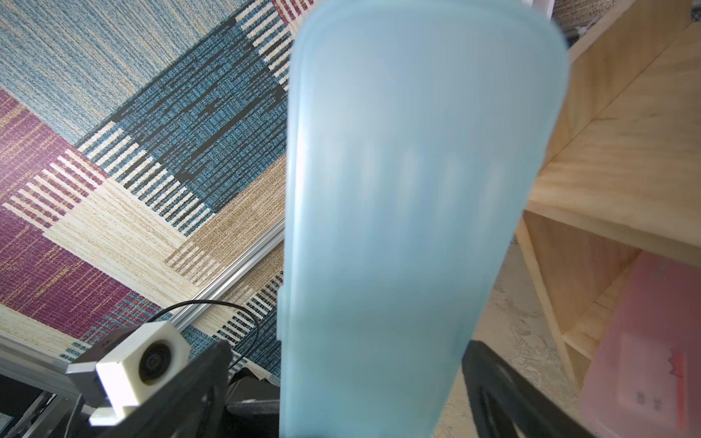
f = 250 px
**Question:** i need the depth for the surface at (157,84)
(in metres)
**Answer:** Somewhere near 0.409 m.

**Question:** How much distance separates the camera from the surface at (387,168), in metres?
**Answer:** Around 0.078 m.

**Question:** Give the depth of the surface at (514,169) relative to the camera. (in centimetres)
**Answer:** It's about 7.4 cm away.

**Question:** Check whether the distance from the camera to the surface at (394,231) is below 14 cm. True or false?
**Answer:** True

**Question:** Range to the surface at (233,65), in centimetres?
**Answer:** Looks like 44.0 cm.

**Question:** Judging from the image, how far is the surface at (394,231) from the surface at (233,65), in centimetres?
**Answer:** That's roughly 49.3 cm.

